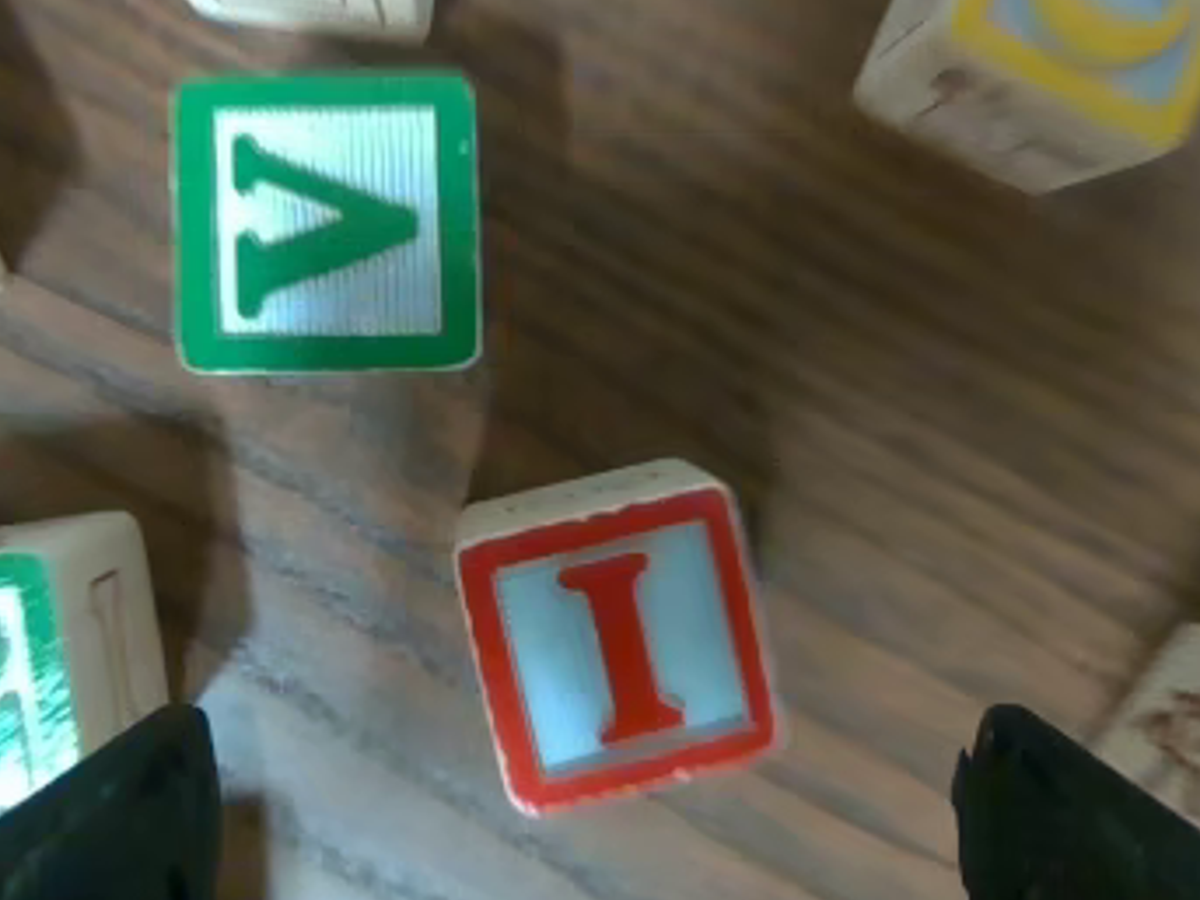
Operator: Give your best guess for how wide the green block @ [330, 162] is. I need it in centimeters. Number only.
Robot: 3.0
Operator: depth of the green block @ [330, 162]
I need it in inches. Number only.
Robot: 4.5
